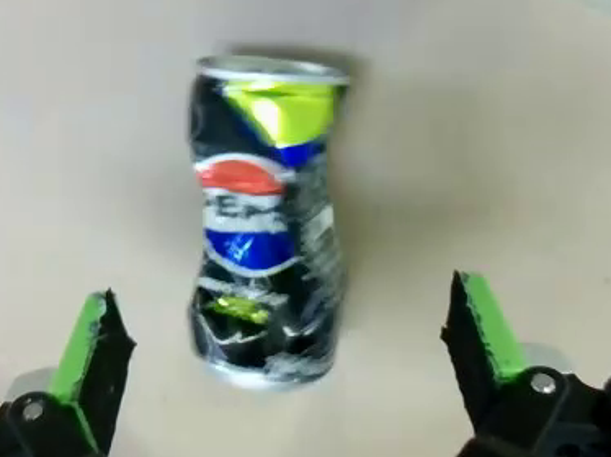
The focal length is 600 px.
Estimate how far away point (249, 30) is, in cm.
21.6
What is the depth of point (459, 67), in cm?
20.4
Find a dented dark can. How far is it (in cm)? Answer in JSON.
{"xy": [267, 229], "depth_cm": 18.3}
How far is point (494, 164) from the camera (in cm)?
20.7
